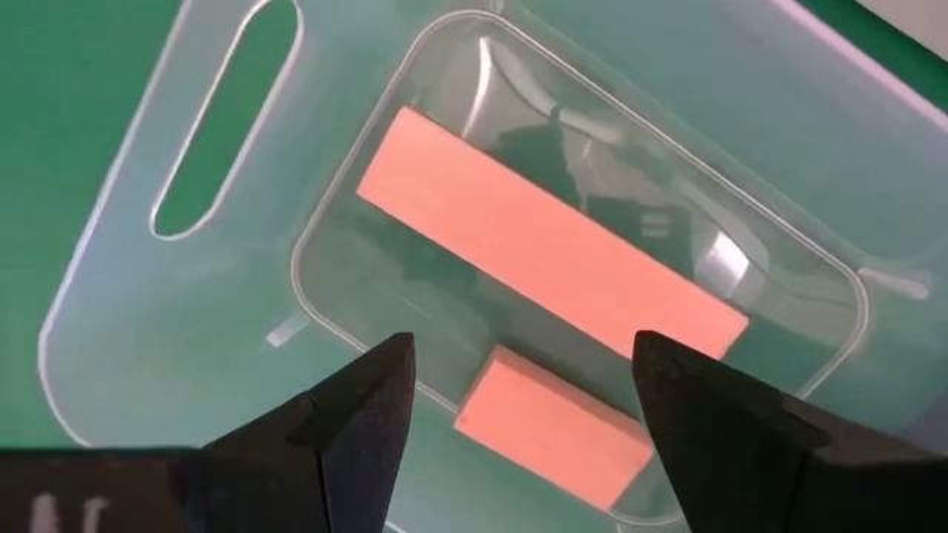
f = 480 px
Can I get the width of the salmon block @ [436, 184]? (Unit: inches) 1.2 in
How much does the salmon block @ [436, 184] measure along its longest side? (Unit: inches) 4.7 in
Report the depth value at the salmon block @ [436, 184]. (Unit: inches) 5.4 in
